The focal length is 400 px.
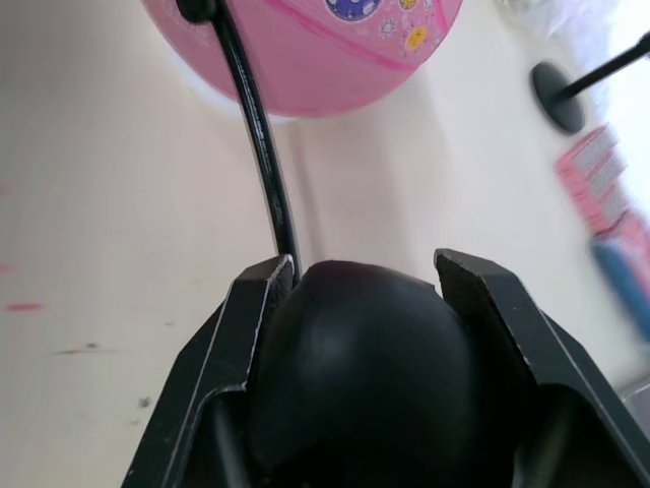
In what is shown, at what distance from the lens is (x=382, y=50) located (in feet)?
0.600

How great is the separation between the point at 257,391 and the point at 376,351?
0.020 metres

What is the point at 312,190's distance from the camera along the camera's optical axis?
0.271m

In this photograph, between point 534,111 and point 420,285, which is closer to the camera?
point 420,285

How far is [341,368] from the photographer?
0.060 metres

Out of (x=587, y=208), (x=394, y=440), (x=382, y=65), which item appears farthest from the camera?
(x=587, y=208)

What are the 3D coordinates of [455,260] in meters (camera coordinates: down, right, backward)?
(0.004, 0.027, -0.085)

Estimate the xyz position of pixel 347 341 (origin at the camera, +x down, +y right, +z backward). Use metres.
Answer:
(0.016, 0.003, -0.063)

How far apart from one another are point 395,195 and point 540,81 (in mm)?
342

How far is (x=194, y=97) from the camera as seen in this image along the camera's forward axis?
0.815 feet

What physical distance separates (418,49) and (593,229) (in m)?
0.408

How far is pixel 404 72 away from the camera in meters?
0.201

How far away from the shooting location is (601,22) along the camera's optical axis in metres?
0.523

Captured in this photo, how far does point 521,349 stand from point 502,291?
0.012 meters

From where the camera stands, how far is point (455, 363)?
2.49 inches

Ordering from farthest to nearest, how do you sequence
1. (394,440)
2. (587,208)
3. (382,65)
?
(587,208), (382,65), (394,440)

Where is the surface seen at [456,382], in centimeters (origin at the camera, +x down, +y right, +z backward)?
(2.2, 2.0, -6.2)

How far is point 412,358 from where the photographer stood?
0.062 m

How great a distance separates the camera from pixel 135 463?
51 millimetres

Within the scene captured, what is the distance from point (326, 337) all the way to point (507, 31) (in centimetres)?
59.6

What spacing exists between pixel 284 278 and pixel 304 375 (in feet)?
0.102

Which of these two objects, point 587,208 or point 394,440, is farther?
point 587,208

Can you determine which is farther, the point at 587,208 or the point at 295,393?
the point at 587,208
